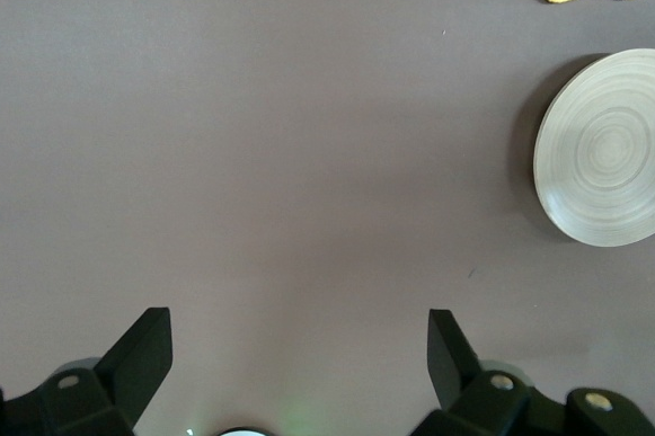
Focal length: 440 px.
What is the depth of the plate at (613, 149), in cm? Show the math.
True size ≈ 29.1 cm
Edges: (608, 55), (608, 246)
Size in the image = 246 − 55 = 191 px
Distance from the camera = focal length × true size / size in the image = 440 × 29.1 / 191 = 67.0 cm
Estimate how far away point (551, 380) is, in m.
0.775
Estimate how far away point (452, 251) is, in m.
0.689
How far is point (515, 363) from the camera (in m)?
0.756
